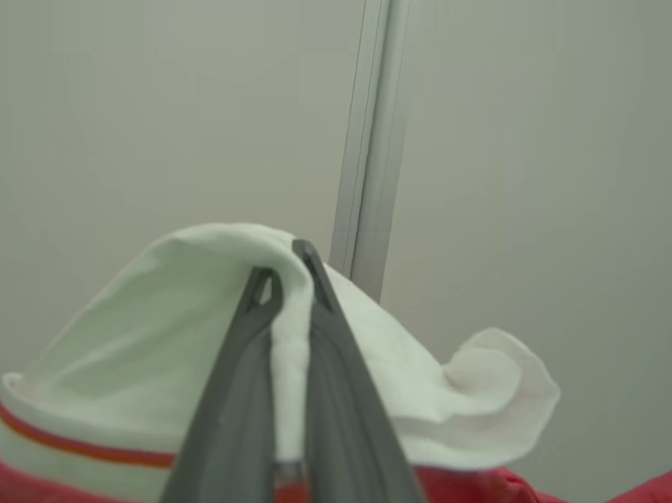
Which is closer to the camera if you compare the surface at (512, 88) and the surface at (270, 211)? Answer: the surface at (270, 211)
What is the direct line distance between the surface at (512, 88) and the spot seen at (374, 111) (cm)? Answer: about 18.9 centimetres
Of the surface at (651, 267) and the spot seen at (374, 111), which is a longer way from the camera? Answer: the surface at (651, 267)
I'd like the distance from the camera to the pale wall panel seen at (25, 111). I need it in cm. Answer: about 29.2 centimetres
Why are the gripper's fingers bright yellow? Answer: They are dark grey, not yellow.
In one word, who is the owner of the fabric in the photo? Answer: Unknown.
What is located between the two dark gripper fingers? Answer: A fold of white fabric is between the gripper fingers.
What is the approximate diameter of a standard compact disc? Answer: A standard compact disc is approximately 12 centimetres in diameter.
